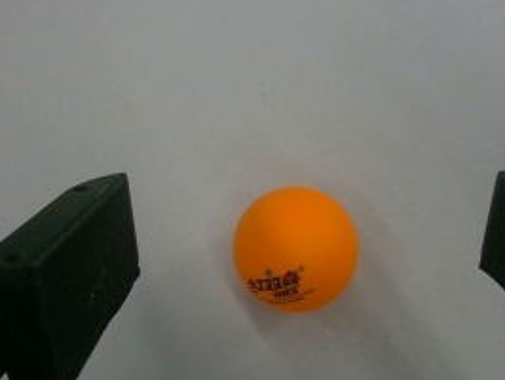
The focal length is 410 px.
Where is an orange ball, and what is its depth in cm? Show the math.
Location: (297, 244)
Edges: (234, 248), (357, 248)
Apparent size = 357 − 234 = 123 px
True size ≈ 3.7 cm
Depth = focal length × true size / apparent size = 410 × 3.7 / 123 = 12.3 cm
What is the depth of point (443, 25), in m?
0.176
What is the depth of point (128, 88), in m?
0.170
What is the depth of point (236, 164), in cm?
16.2
